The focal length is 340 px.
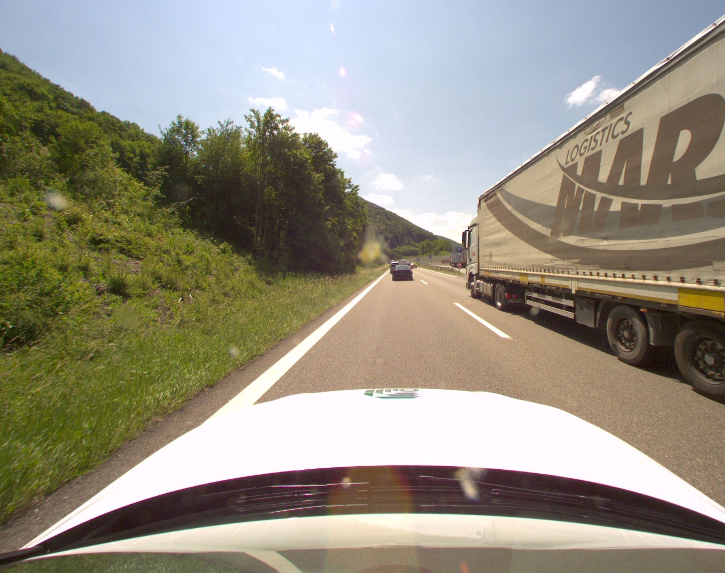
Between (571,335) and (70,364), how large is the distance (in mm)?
8749

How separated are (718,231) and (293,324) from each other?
7.45 m

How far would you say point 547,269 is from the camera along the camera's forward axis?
278 inches

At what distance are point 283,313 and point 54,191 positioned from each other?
1682cm

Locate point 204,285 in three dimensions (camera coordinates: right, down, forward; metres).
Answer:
(-5.94, -0.06, 13.32)

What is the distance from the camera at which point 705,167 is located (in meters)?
3.27

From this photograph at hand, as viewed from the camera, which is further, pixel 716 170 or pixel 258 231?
pixel 258 231

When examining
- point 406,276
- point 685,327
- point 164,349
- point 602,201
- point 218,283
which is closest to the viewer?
point 685,327

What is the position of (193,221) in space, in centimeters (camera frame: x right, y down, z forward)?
(-1438, -559, 2967)

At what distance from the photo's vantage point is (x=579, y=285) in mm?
5838

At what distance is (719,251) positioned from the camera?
126 inches

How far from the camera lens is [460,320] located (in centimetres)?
889

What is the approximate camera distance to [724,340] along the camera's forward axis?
10.8ft

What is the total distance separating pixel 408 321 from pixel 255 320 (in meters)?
3.84

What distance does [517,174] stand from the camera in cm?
854

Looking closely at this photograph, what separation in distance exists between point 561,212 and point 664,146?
101 inches

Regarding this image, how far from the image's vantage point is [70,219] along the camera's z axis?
14268 mm

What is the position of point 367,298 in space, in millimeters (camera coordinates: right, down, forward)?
(270, 511, 15352)

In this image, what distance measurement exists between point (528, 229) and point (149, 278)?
11.1m

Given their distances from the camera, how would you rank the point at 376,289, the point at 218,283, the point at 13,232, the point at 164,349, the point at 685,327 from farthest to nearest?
the point at 376,289, the point at 218,283, the point at 13,232, the point at 164,349, the point at 685,327

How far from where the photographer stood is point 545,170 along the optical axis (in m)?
6.92

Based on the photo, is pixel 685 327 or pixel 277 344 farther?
pixel 277 344

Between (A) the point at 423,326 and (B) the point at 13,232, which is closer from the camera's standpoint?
(A) the point at 423,326
